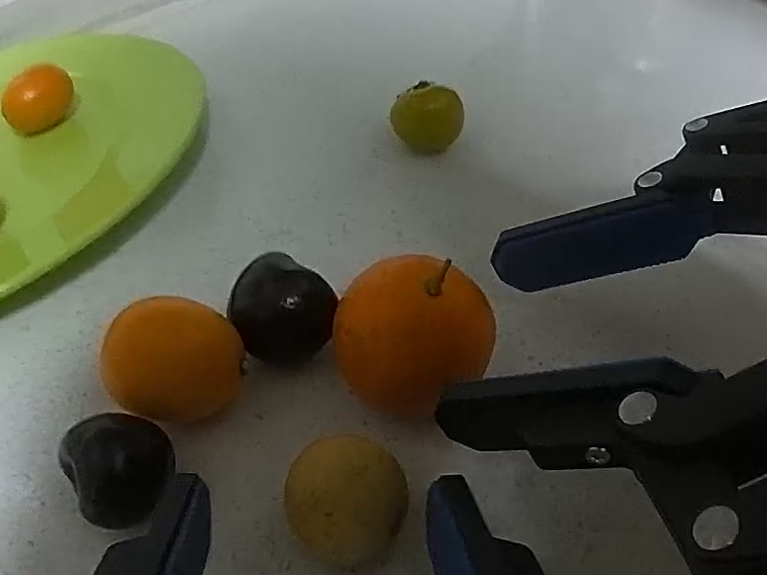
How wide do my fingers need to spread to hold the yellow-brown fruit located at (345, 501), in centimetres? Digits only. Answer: 2.7
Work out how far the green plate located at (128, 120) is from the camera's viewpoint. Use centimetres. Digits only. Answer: 24.4
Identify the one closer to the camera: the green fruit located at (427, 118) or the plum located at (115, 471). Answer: plum
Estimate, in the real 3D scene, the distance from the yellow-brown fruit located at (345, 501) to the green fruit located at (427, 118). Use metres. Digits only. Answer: 0.158
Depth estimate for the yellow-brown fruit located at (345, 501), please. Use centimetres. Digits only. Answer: 12.2
